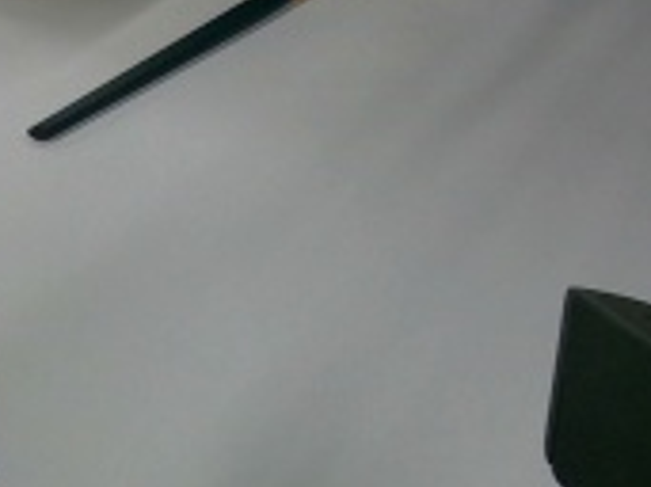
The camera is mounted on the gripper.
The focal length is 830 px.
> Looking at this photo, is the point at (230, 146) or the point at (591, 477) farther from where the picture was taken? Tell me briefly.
Probably the point at (230, 146).
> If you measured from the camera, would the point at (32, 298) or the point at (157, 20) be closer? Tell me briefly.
The point at (32, 298).
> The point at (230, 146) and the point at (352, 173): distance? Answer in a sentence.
My estimate is 36 mm.
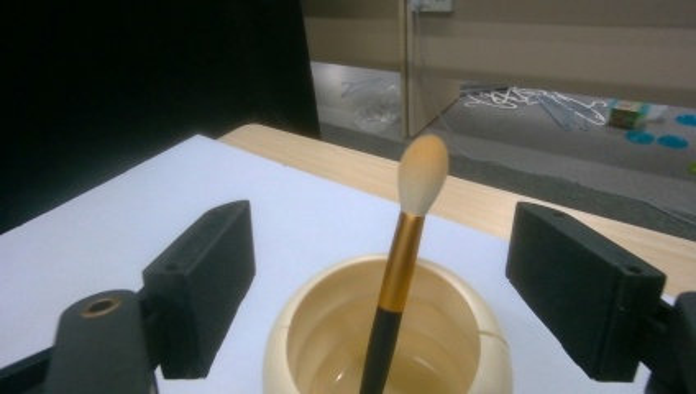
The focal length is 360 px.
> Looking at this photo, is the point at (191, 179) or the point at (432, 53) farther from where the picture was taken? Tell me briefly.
Probably the point at (432, 53).
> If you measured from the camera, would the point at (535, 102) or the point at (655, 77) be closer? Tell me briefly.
The point at (655, 77).
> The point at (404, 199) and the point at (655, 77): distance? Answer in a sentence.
My estimate is 1487 mm.
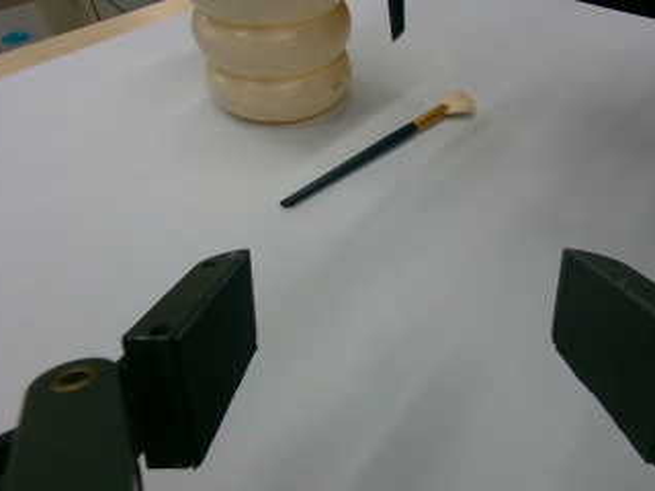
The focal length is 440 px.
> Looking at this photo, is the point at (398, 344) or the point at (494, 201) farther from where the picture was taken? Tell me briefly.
Probably the point at (494, 201).
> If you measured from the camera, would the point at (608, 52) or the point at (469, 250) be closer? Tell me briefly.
The point at (469, 250).
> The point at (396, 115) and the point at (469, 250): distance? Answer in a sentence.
My estimate is 130 mm.
